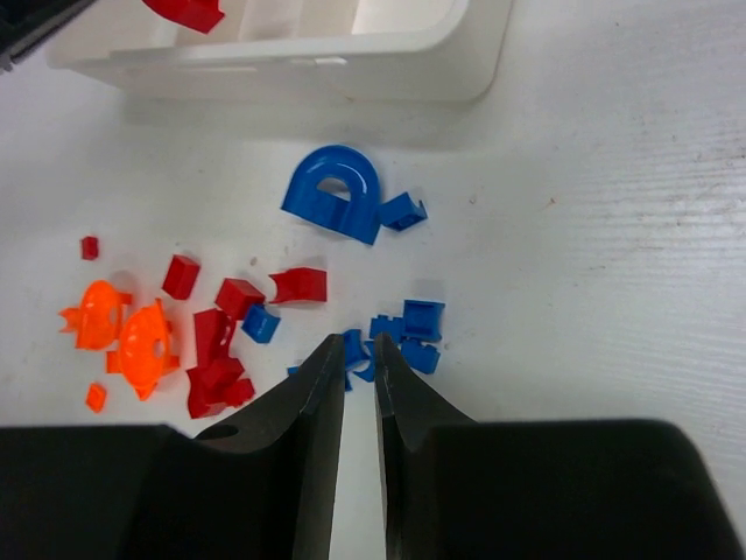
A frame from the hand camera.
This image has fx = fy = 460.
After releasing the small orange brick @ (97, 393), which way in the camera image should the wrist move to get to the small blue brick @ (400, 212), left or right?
right
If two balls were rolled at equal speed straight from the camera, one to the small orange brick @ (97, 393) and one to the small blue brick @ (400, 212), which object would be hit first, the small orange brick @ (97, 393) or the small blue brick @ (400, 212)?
the small blue brick
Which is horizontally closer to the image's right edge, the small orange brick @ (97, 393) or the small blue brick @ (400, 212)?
the small blue brick
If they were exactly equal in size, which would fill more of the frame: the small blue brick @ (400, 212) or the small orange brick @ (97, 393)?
the small blue brick
